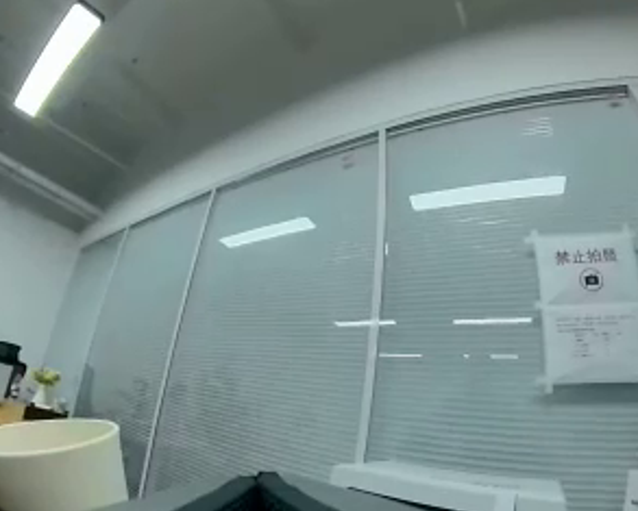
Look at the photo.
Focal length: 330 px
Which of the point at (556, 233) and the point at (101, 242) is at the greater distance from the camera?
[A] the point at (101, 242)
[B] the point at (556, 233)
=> A
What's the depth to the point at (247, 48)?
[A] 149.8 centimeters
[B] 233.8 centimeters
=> B
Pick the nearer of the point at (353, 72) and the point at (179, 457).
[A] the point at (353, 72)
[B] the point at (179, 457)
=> B
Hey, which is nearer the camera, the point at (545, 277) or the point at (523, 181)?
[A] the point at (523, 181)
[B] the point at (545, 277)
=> B
